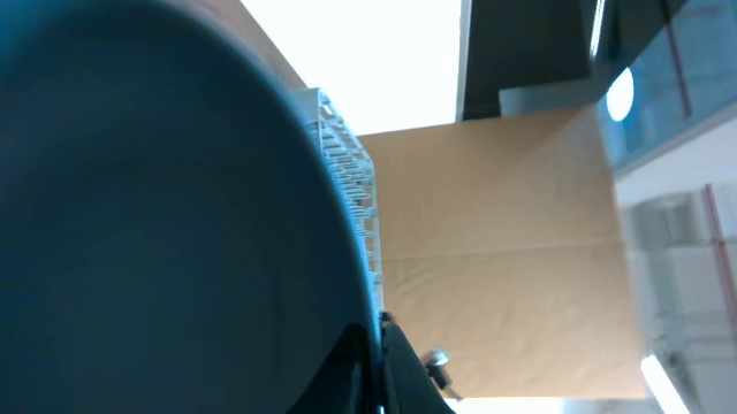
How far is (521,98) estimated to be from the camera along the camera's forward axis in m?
1.214

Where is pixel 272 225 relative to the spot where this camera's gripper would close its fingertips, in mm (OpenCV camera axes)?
(-30, -28, 23)

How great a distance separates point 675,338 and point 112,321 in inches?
150.64

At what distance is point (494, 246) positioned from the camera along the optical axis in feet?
3.701

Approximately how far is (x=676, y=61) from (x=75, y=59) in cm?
315.1

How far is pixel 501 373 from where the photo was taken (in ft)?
3.557

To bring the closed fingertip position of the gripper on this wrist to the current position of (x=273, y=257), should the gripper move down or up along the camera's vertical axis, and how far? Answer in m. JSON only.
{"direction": "up", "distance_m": 0.018}

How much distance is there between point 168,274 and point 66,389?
55 mm

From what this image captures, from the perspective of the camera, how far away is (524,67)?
2.012 metres

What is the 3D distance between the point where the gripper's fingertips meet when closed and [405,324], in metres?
1.101

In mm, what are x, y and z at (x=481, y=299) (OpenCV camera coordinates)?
(331, 275, 1117)

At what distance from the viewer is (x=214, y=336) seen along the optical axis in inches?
5.06

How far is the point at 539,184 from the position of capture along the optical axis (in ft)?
3.682

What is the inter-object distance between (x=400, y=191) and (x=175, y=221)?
1.073 m

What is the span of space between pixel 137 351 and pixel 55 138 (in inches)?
3.06

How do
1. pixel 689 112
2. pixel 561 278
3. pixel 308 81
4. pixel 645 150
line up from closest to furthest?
pixel 308 81, pixel 561 278, pixel 689 112, pixel 645 150

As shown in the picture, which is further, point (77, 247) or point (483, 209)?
point (483, 209)

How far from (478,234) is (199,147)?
1.094 metres

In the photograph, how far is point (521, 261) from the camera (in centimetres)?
111.1

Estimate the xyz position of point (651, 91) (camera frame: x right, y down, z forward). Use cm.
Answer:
(193.8, -80.6, 255.9)

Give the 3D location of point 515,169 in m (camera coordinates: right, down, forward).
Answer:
(0.439, -0.116, 1.138)

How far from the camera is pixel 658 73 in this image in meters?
2.496

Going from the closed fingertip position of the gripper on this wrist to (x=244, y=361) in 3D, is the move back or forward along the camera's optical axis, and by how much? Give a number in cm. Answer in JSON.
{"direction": "forward", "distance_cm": 3.1}

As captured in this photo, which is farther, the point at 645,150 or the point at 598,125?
the point at 645,150

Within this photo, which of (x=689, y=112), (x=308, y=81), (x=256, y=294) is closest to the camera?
(x=256, y=294)

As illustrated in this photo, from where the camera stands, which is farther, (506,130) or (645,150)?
(645,150)

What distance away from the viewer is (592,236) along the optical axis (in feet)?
3.551
